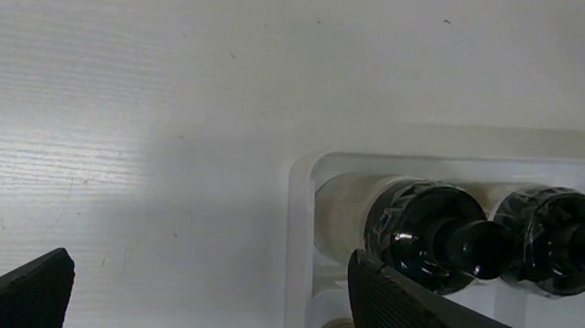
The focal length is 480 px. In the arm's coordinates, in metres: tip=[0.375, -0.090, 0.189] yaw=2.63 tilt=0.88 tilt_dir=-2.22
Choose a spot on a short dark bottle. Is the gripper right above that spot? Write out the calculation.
Short dark bottle: pixel (562, 233)
Spot straight below the gripper: (175, 222)
Error right in the image ≈ 0.181 m
Error up in the image ≈ 0.002 m
Image right, in the arm's axes = (cos(yaw), sin(yaw)) = (cos(2.63), sin(2.63)) = (-0.872, 0.490)
Image up, in the arm's axes = (-sin(yaw), cos(yaw)) = (-0.490, -0.872)
Move = error right · image right + error up · image up = 0.181 · (-0.872, 0.490) + 0.002 · (-0.490, -0.872) = (-0.159, 0.087) m
New position = tip + move = (0.375, -0.090) + (-0.159, 0.087) = (0.216, -0.003) m
Length of the move = √((-0.159)² + 0.087²) = 0.181 m
Lined up (within 0.02 m)? 0.181 ≥ 0.02, so no
